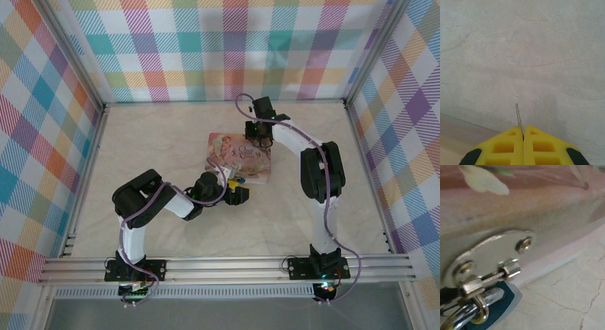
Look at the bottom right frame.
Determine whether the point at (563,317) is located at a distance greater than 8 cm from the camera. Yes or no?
Yes
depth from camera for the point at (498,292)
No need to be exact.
About 9 cm from the camera.
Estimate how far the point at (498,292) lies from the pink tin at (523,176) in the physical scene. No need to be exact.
About 4 cm, straight-line.
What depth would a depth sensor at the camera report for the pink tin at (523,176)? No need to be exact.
7 cm, roughly.
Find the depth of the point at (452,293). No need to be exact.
Somewhere near 7 cm.
